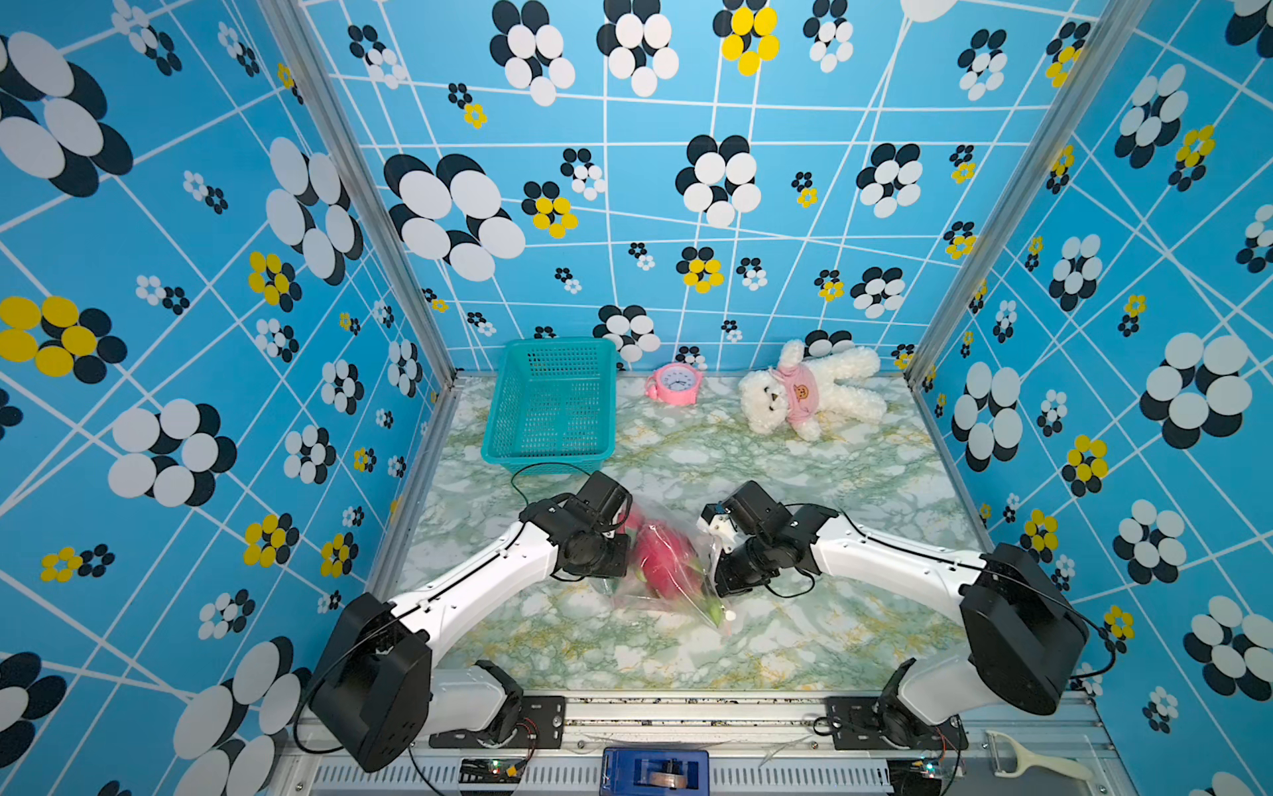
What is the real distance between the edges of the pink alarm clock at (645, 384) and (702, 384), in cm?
13.8
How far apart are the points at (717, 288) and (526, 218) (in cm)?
42.9
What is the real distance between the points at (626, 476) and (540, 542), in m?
0.492
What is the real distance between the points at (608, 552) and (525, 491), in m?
0.354
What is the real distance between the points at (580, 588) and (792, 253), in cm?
79.1
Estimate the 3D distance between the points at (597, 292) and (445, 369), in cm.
44.5
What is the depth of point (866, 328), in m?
1.157
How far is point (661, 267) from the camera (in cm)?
105.0
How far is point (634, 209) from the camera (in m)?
0.944
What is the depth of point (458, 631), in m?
0.466
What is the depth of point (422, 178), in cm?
89.5
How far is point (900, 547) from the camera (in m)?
0.528
